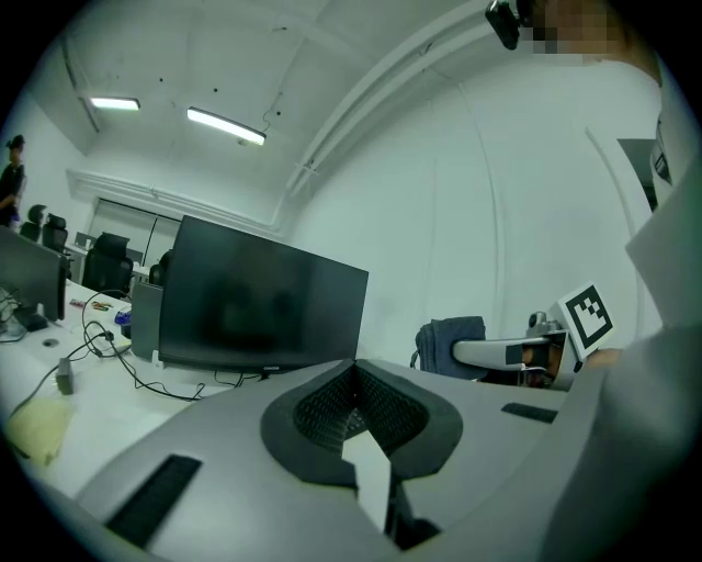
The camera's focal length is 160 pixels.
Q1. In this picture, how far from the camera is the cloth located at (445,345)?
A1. 6.5 in

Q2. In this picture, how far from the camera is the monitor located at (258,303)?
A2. 15.8 in

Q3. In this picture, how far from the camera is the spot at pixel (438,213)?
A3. 28.8 in

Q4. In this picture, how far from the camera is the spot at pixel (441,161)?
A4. 30.1 in

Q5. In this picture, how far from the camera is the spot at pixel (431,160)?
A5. 32.5 in

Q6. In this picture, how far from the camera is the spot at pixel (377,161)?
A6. 52.7 in

